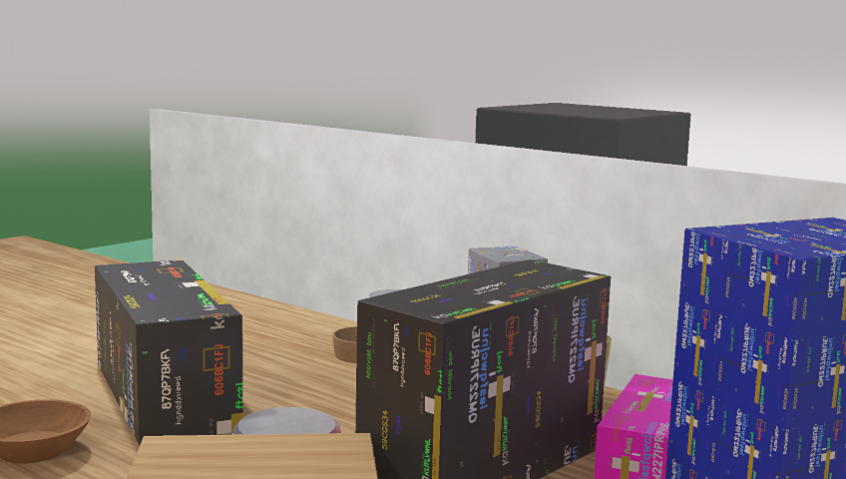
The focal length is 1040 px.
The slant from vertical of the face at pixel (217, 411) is 0°.
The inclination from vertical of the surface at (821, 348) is 0°.
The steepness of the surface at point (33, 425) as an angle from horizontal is 48°.
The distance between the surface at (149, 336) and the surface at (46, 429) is 12.6 centimeters.
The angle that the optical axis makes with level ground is 11°.
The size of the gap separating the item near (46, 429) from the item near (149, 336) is 3.5 centimeters.
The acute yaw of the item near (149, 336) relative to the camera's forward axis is 26°.
